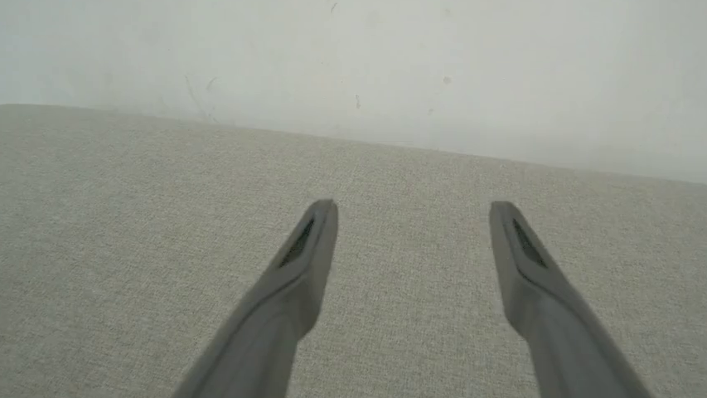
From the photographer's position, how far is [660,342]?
24.0cm

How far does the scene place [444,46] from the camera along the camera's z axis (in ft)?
1.629

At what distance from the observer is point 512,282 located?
8.2 cm

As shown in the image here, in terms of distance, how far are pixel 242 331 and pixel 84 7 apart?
28.12 inches

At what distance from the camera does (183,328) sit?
274 mm

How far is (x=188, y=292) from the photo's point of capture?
0.294m

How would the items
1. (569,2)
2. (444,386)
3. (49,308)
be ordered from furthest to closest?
(569,2) → (49,308) → (444,386)

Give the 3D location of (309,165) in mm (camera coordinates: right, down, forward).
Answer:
(-44, -34, 422)

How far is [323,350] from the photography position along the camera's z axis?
25.6 cm

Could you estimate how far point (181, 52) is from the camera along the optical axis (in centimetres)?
61.8

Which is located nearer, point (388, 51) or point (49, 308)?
point (49, 308)

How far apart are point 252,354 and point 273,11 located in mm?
541

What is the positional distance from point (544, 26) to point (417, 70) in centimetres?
16.9

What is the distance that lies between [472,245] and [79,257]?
28.8 cm

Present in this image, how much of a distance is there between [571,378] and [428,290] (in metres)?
0.225

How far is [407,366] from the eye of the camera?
9.62 inches

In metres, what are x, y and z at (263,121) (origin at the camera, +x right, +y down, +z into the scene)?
(-0.141, -0.122, 0.655)

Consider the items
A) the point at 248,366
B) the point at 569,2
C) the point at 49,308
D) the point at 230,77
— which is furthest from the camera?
the point at 230,77

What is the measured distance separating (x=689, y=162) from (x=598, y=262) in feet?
1.142

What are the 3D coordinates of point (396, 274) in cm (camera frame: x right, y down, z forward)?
(3.1, 5.4, 29.6)

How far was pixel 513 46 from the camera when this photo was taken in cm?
47.1

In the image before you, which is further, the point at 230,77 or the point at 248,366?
the point at 230,77

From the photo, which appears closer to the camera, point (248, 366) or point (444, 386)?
point (248, 366)
